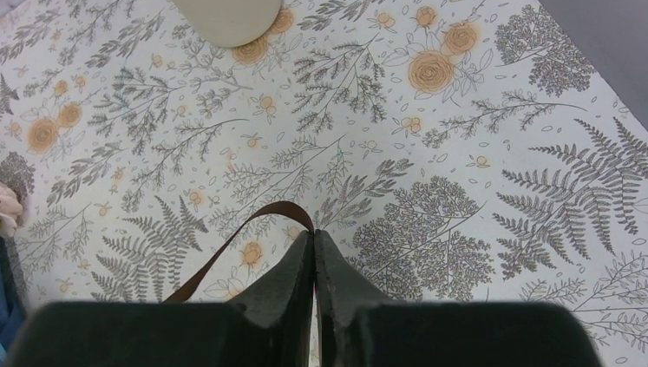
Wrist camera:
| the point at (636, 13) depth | 29.5 cm |
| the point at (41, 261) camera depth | 38.9 cm |
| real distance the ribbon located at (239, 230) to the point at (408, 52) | 22.7 cm |
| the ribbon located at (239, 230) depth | 34.8 cm |
